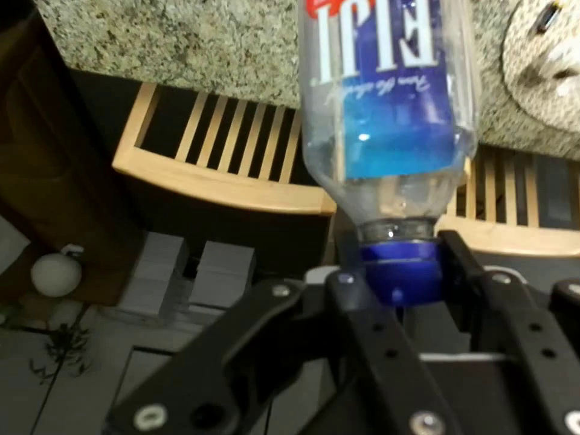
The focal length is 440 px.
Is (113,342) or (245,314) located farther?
(113,342)

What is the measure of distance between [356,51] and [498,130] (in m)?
0.63

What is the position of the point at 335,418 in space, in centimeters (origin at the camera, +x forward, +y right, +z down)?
(8.1, 0.8, 3.7)

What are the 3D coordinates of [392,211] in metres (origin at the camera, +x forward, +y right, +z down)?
(0.150, 0.035, -0.002)

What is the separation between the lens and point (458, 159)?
0.479ft

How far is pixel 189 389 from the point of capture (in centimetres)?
8.7

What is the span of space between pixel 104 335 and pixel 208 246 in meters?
1.03

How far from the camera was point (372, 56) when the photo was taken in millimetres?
145

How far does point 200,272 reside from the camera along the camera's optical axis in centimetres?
308.8

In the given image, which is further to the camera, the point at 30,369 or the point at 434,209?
the point at 30,369

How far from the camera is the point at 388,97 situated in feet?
0.47

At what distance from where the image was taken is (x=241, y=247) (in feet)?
10.28

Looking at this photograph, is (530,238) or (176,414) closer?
(176,414)

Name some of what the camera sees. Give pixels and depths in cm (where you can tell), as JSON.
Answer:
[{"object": "round mat", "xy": [571, 60], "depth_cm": 55.8}, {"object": "clear FIJI bottle", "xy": [397, 115]}]

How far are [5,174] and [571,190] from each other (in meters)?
2.36

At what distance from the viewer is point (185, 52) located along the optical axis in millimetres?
724

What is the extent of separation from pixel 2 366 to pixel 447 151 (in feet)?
12.56

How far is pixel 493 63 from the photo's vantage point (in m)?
0.60
